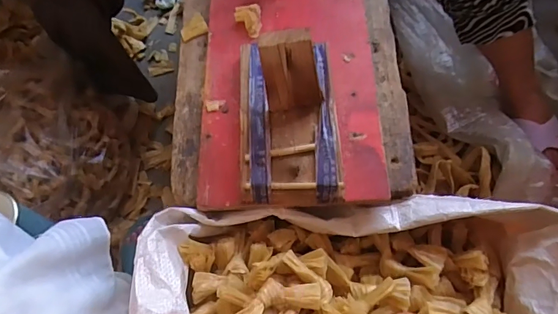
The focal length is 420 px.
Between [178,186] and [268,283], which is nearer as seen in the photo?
[268,283]

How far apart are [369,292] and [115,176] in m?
0.571

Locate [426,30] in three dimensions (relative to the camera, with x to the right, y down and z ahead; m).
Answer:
(0.292, -0.251, 0.842)

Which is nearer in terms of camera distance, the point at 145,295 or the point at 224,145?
the point at 145,295

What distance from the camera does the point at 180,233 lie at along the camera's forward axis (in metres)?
0.356

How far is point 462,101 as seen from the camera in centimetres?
75.5

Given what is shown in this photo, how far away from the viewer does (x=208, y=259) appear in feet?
1.191

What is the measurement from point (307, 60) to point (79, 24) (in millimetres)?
467

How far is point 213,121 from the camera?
0.401 metres

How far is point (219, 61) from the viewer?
0.431 meters

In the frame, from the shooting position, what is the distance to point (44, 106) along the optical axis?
713 millimetres

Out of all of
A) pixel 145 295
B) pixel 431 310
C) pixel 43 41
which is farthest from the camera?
pixel 43 41

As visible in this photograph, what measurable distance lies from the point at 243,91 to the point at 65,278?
9.21 inches

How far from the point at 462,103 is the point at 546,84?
7.41 inches

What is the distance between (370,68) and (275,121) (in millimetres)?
117

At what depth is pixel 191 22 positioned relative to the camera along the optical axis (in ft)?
1.514

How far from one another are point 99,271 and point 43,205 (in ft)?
1.144

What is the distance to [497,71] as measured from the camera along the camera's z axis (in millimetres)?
779

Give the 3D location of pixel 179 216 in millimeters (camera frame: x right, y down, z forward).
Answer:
(-88, 53, 375)

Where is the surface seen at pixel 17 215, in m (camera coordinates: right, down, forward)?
(-0.318, 0.072, 0.511)

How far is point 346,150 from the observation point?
38.1 cm

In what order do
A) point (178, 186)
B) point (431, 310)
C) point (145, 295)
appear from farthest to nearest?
point (178, 186) → point (431, 310) → point (145, 295)
